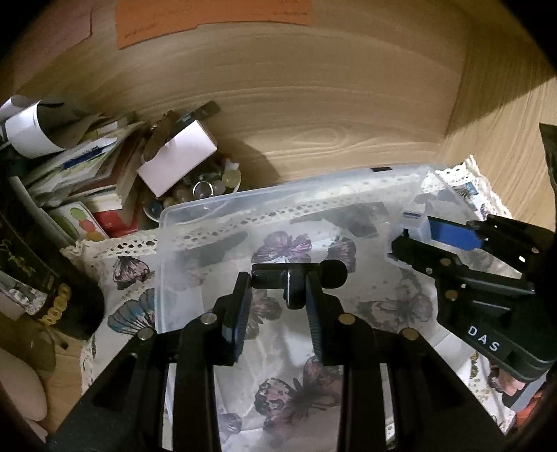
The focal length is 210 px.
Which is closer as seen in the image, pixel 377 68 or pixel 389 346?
pixel 389 346

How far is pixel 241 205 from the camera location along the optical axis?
0.501ft

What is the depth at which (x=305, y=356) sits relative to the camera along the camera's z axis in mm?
135

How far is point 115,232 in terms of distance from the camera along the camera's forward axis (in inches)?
5.87

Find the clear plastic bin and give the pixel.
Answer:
[223,205]

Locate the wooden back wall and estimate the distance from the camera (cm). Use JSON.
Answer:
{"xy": [313, 104], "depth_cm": 23.1}

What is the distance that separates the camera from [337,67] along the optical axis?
198 mm

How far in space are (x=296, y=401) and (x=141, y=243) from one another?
180mm

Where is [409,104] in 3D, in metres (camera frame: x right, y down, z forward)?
(0.206, -0.190, 0.252)

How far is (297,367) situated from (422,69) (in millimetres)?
404

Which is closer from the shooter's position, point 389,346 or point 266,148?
point 389,346

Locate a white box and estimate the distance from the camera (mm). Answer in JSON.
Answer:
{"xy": [178, 160], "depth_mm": 162}

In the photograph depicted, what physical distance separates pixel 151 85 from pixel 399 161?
0.397m

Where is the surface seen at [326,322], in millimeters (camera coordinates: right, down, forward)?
(18, 37, 73)

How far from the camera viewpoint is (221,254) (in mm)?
194

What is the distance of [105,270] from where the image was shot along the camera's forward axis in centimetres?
15.7

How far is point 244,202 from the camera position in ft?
0.491

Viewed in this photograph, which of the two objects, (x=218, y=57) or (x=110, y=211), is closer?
(x=110, y=211)

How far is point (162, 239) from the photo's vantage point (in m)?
0.118
